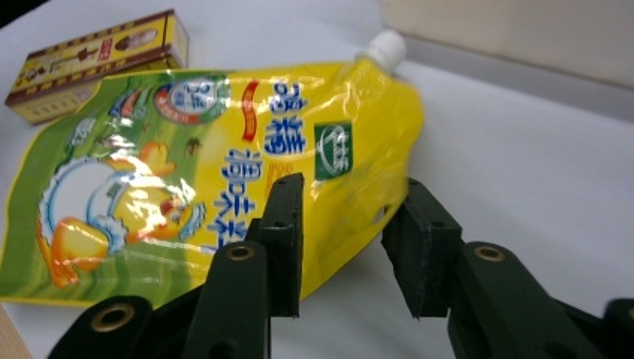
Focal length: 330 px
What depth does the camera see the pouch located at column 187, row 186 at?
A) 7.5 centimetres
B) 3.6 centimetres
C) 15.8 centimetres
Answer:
C)
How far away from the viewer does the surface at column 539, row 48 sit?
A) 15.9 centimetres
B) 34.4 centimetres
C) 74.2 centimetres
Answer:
A)
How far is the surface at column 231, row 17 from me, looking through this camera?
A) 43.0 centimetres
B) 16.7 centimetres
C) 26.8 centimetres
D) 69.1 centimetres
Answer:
C)
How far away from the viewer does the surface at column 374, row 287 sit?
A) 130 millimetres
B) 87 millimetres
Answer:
A)
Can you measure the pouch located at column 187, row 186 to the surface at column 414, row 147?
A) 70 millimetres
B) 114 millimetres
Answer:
B)
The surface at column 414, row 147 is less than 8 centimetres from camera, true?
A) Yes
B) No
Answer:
B)
